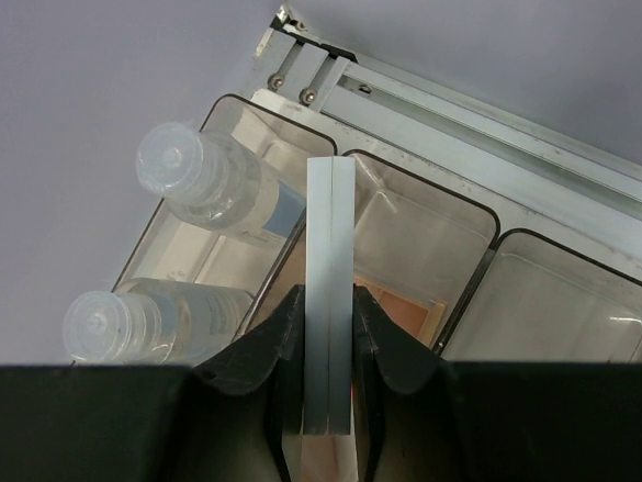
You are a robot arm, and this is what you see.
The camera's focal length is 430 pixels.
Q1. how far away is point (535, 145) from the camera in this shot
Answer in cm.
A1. Looks like 24.7 cm.

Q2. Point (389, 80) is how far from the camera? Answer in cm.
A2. Estimated at 28.7 cm.

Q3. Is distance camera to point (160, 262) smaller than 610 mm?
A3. Yes.

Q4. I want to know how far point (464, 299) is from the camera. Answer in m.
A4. I'd estimate 0.174 m.

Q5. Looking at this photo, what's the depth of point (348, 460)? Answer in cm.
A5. Roughly 23.2 cm from the viewpoint.

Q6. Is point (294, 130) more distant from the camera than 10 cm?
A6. Yes.

